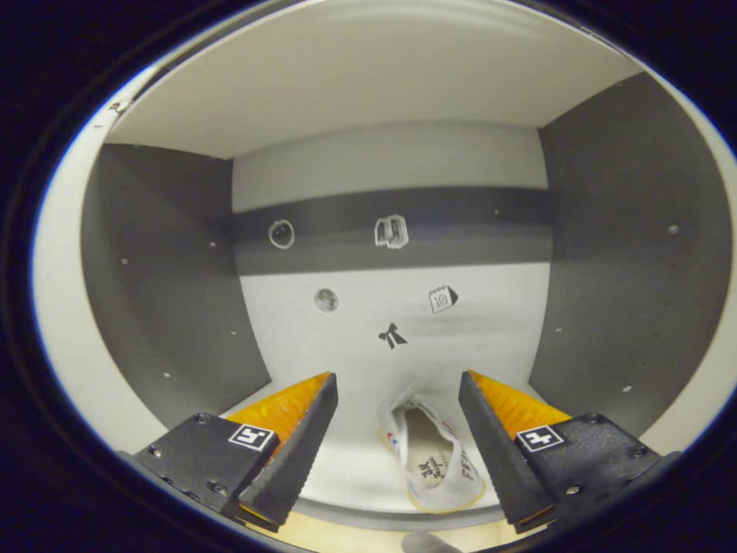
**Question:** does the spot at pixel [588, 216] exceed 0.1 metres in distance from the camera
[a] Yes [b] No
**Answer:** [a]

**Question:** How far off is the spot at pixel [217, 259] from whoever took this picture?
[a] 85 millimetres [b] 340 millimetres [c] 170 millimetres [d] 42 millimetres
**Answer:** [b]

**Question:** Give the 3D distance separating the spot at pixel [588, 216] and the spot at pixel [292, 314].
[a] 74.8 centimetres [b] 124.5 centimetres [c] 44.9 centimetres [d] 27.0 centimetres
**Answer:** [c]

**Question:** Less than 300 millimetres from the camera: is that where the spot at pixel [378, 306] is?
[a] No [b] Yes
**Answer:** [a]

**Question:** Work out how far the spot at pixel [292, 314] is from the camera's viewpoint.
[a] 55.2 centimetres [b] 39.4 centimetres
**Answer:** [b]

